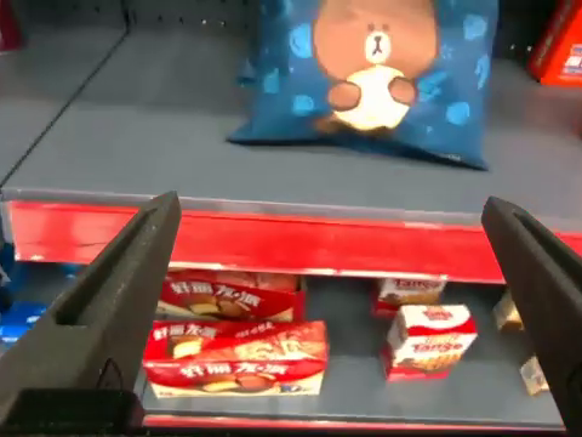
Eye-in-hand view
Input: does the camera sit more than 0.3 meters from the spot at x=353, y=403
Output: yes
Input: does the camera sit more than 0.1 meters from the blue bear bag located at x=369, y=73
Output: yes
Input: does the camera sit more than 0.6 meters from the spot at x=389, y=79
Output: no
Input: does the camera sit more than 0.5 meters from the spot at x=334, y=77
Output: no
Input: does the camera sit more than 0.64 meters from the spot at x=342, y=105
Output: no
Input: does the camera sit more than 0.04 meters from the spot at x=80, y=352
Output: yes
